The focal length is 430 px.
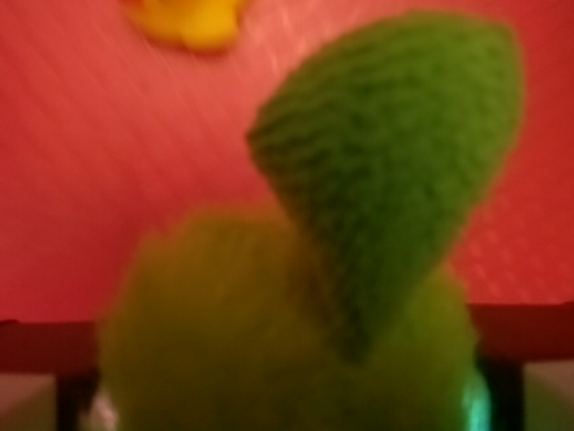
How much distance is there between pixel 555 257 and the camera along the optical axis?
14.4 cm

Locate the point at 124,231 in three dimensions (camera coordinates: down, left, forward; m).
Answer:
(0.005, 0.047, 0.122)

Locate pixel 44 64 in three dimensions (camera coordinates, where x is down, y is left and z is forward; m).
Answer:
(-0.040, 0.064, 0.107)

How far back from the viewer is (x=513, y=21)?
12.0 cm

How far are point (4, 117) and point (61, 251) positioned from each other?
0.132 ft

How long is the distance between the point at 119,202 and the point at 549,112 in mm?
132

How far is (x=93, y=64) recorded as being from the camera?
0.356 ft

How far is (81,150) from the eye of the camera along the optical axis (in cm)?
11.4

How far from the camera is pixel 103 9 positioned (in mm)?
105

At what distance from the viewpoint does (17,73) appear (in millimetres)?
107

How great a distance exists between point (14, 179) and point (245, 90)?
0.225ft

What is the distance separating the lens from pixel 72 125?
11.2cm

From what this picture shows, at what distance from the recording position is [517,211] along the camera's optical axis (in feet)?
0.45

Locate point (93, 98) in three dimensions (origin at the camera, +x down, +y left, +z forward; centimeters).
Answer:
(-3.1, 5.2, 11.1)

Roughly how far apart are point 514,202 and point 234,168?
89 mm

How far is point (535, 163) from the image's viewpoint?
13.4cm

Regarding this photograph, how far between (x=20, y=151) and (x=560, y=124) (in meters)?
0.16
